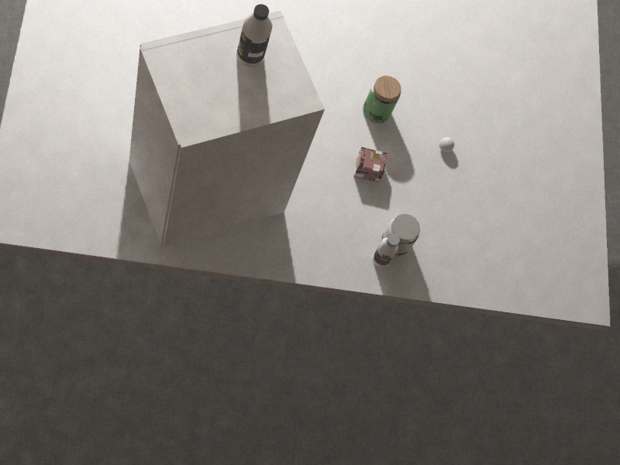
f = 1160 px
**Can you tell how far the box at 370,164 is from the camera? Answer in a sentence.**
The camera is separated from the box at 370,164 by 2.93 m.

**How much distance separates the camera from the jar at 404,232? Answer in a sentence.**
The distance between the lens and the jar at 404,232 is 2.82 m.

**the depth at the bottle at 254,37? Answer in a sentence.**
The bottle at 254,37 is at a depth of 2.34 m.

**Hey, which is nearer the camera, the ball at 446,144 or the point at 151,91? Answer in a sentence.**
Looking at the ball at 446,144 and the point at 151,91, what sits nearer the lens is the point at 151,91.

